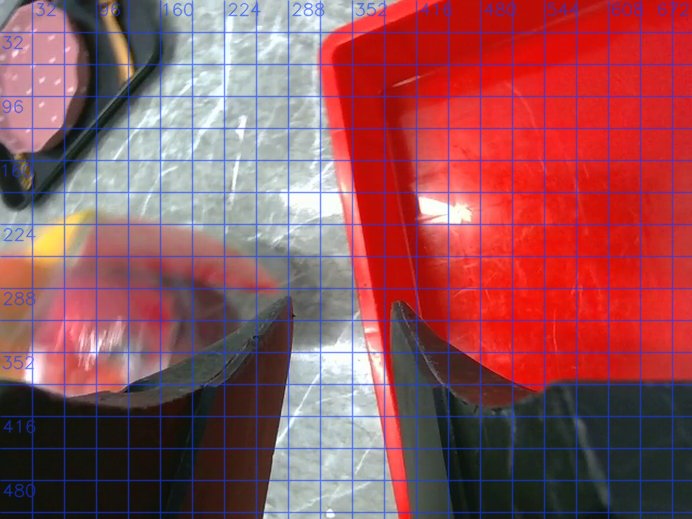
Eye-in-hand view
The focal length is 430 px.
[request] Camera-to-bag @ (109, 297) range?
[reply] 26.4 centimeters
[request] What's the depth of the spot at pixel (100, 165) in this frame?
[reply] 53.0 centimeters
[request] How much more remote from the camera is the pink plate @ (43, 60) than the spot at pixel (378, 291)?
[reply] 26.1 centimeters
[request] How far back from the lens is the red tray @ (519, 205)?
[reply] 32.4 centimeters
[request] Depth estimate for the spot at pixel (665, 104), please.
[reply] 28.5 centimeters
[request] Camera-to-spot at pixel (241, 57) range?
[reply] 43.9 centimeters
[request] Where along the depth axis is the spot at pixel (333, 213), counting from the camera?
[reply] 39.4 centimeters
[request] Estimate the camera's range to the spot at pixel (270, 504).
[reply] 42.0 centimeters
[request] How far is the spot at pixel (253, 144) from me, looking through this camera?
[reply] 43.2 centimeters
